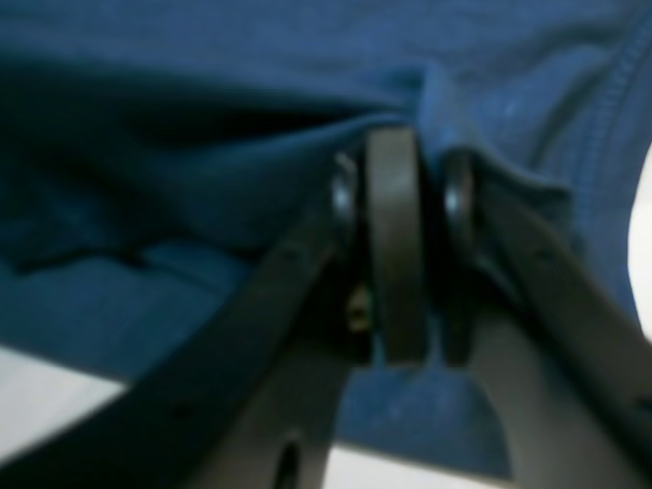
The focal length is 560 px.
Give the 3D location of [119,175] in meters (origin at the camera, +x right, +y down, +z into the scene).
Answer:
(-0.055, -0.019, 0.166)

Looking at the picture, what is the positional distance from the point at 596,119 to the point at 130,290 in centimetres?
17.1

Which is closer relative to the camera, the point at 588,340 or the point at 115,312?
the point at 588,340

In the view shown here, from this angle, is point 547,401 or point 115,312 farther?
point 115,312

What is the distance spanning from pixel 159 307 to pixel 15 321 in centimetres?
3.8

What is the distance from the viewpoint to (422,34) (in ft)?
0.64

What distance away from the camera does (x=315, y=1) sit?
194mm

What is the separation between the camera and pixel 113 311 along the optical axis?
0.17 m

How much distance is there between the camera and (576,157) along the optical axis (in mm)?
199

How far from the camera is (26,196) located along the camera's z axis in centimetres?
17.0

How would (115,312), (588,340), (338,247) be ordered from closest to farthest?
1. (588,340)
2. (338,247)
3. (115,312)

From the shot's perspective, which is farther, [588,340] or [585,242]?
[585,242]

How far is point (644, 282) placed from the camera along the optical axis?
20.2cm

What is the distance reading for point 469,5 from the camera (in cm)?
19.6

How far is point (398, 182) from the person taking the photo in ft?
0.30

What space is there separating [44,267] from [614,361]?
161mm

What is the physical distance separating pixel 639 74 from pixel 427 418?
15.4 cm

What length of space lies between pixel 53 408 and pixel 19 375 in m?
0.01

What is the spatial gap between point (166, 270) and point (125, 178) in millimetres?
29

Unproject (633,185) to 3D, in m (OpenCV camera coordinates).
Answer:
(0.119, -0.023, 0.200)

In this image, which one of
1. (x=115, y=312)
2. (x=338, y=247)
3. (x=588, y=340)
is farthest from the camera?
(x=115, y=312)

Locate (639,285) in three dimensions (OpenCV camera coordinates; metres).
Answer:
(0.122, 0.017, 0.202)

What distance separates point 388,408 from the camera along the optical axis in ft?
0.61
